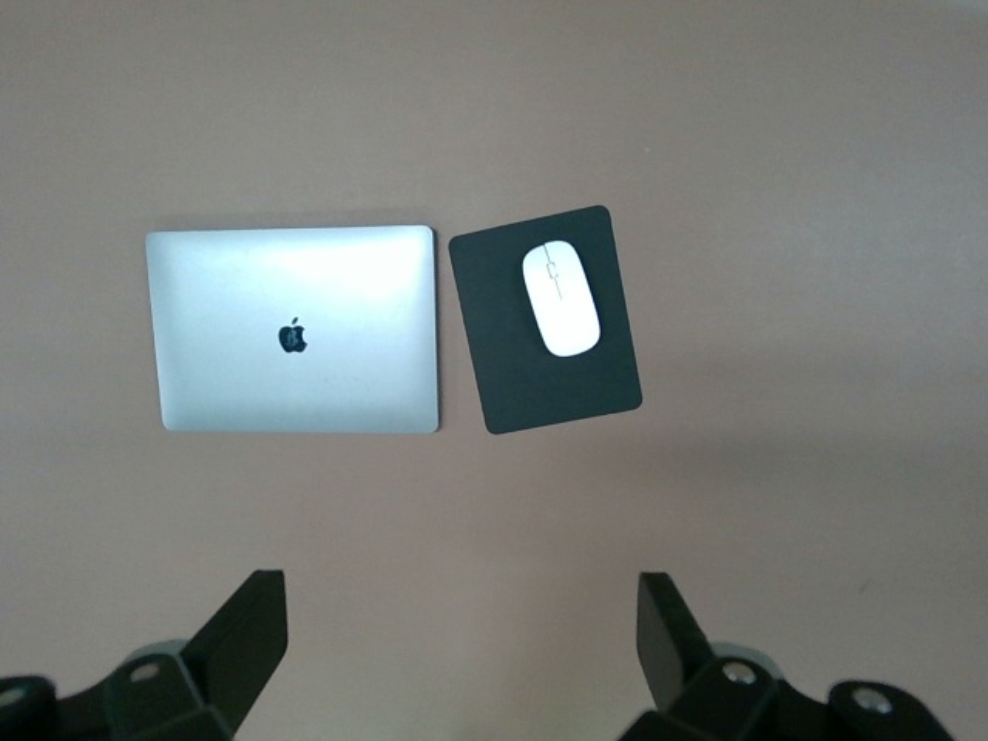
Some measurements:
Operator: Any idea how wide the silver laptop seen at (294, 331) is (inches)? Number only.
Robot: 8.3
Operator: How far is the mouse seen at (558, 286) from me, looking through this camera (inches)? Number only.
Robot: 22.9
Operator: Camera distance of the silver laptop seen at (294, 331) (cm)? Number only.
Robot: 62.3
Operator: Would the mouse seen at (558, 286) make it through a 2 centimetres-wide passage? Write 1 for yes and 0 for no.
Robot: 0
